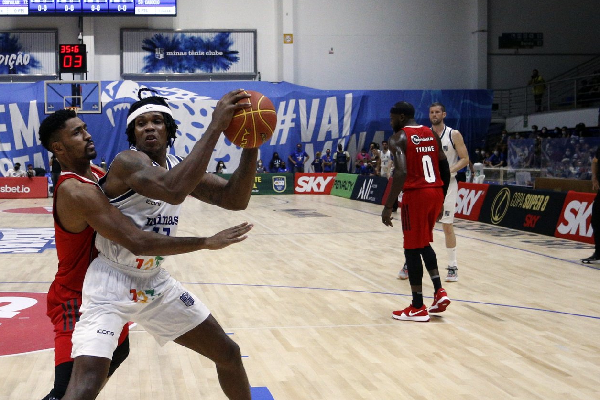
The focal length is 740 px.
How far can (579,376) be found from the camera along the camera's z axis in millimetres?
5462

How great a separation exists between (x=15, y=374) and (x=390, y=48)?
2644 centimetres

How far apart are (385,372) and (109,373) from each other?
2720 millimetres

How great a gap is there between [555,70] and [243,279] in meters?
25.2

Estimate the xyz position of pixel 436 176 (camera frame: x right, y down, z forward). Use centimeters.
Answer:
(123, -22, 707)

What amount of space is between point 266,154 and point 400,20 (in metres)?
7.48

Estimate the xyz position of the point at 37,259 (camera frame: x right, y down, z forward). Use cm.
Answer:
(-389, 88, 1052)

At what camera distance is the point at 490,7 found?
99.8ft

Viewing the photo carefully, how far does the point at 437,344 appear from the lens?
626 cm

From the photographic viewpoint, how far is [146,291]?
329cm

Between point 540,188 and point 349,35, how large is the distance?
14.6m

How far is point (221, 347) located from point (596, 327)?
463cm

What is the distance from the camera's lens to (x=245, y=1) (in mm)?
28315

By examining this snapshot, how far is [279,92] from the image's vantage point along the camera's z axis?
88.1 feet

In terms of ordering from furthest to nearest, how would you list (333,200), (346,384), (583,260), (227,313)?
(333,200)
(583,260)
(227,313)
(346,384)

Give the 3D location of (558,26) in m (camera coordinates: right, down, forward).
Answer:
(10.07, -6.90, 31.21)

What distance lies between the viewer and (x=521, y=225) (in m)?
14.8

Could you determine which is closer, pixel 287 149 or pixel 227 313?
pixel 227 313

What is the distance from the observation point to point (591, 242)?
1277cm

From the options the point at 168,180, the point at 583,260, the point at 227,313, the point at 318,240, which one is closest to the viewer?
the point at 168,180

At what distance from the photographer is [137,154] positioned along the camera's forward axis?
308 centimetres

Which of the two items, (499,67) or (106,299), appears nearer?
(106,299)
